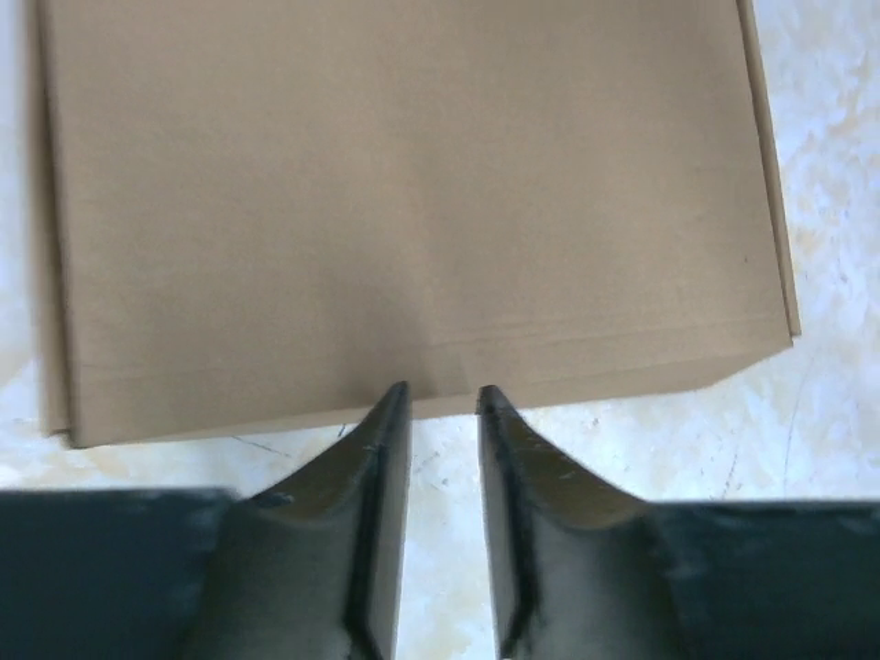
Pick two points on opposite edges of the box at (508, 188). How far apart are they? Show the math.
Physical size ≈ 25.7 cm
Opposite edges: (33, 225), (776, 168)
Size in the image = √((776 − 33)² + (225 − 168)²) = 745 px
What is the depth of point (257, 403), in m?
0.151
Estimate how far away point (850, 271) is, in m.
0.314
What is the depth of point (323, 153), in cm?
16.1
